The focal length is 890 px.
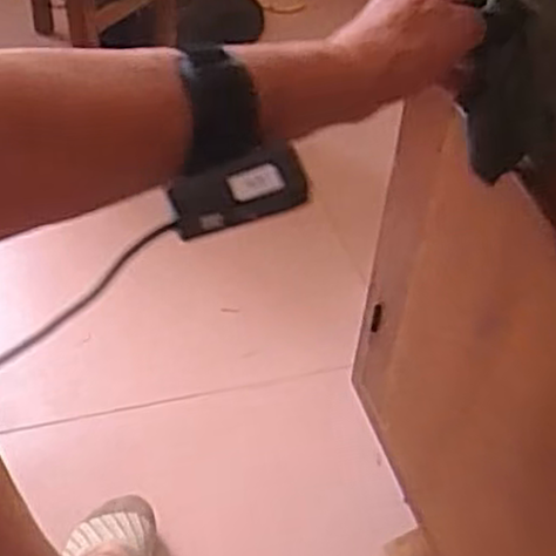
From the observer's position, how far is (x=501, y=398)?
2.279 feet

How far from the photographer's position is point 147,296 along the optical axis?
1.228 m

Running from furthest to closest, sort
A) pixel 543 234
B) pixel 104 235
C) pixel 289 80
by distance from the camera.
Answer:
pixel 104 235
pixel 543 234
pixel 289 80

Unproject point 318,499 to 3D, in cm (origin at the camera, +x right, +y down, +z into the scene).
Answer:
(4.6, 25.5, 102.8)

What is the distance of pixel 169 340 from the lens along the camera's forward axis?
118.3 centimetres

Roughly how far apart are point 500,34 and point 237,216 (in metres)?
0.200

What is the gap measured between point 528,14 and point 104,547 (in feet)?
2.162

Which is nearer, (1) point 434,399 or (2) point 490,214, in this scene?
(2) point 490,214

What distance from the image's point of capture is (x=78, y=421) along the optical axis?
1.065 meters

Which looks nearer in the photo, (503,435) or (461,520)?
(503,435)

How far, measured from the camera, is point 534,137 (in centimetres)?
53.4

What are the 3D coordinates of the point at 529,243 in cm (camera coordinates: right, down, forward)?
(17.1, -2.4, 61.2)

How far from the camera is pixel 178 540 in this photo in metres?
1.001

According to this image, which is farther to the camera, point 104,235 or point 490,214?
point 104,235

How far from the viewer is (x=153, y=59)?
433 mm

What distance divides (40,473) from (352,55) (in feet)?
2.391

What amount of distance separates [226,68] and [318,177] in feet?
2.803

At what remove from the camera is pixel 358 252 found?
1240 mm

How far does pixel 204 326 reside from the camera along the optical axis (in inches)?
47.63

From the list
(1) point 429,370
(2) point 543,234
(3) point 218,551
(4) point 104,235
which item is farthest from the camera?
(4) point 104,235

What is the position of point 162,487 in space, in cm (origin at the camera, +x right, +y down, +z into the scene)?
(-13.5, 24.5, 103.4)

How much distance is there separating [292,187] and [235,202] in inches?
1.19

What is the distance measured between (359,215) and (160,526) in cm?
51.9
